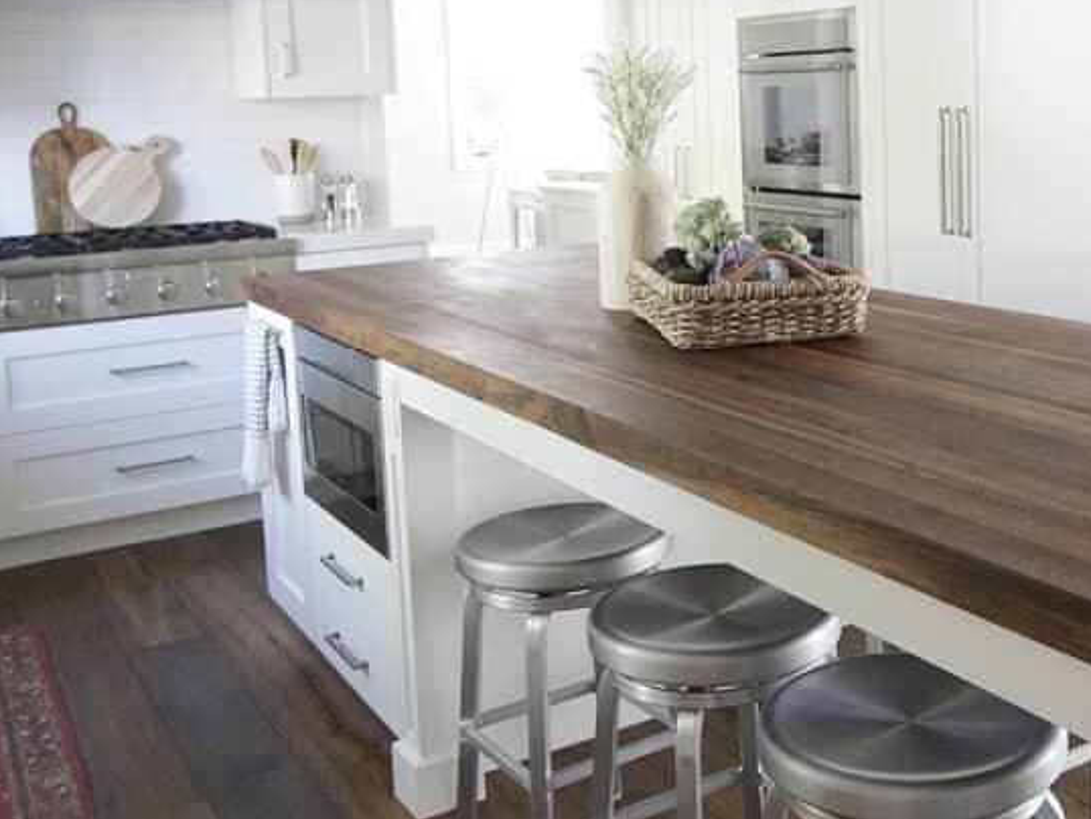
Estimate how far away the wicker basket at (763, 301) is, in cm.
225.6
